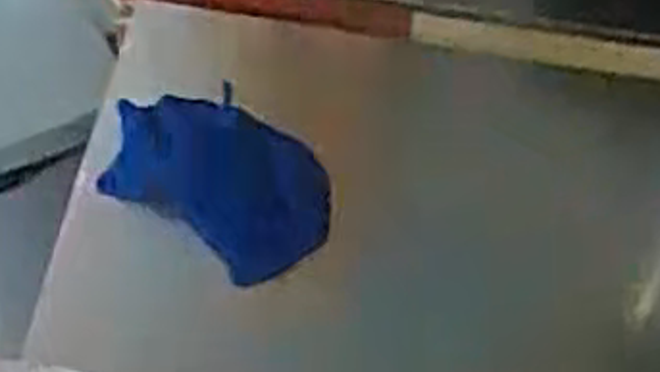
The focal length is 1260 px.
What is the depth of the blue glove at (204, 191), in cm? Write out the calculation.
Edges: (117, 103), (324, 245)
Actual span ≈ 19.8 cm
Apparent span = sqrt((324 - 117)^2 + (245 - 103)^2) = 251 px
Distance from the camera = focal length * actual span / apparent span = 1260 * 19.8 / 251 = 99.4 cm
